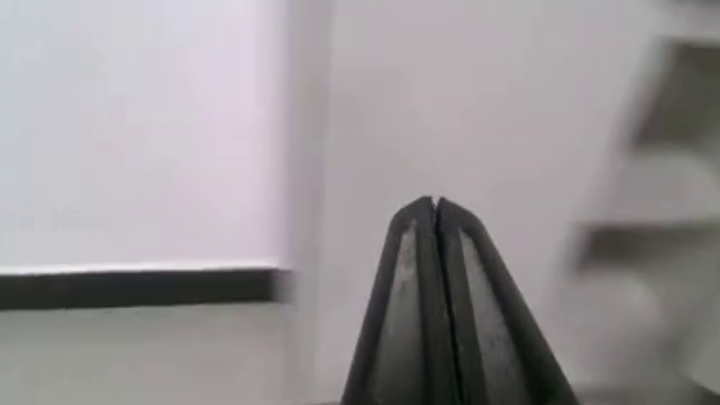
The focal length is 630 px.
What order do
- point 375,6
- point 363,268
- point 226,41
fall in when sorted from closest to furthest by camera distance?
point 375,6 → point 363,268 → point 226,41

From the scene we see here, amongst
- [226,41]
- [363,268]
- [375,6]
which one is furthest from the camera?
[226,41]

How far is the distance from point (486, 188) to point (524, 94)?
0.064 meters

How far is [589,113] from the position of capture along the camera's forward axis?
381 millimetres

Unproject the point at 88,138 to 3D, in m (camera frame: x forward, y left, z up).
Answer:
(0.556, 0.237, 0.055)

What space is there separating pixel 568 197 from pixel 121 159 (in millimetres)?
389

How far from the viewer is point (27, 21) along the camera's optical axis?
0.500 m

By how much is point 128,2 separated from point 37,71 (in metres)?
0.095

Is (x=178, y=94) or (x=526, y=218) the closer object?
(x=526, y=218)

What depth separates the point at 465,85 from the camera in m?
0.350

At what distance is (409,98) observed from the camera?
1.138 ft

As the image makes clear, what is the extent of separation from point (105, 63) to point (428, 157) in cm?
30.7

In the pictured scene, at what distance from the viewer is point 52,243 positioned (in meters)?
0.602

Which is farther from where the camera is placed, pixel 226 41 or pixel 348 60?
pixel 226 41

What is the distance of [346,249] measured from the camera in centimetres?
39.6

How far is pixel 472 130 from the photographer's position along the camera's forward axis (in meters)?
0.369

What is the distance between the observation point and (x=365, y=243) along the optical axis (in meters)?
0.398

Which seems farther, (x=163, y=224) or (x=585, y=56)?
(x=163, y=224)

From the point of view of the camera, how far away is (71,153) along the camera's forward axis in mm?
560

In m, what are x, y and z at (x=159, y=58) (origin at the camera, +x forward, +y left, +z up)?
(0.533, 0.167, 0.119)

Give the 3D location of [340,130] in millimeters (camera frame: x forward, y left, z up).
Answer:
(346, 10, 39)

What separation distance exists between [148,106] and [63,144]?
0.266ft

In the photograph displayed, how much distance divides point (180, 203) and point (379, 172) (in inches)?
12.25
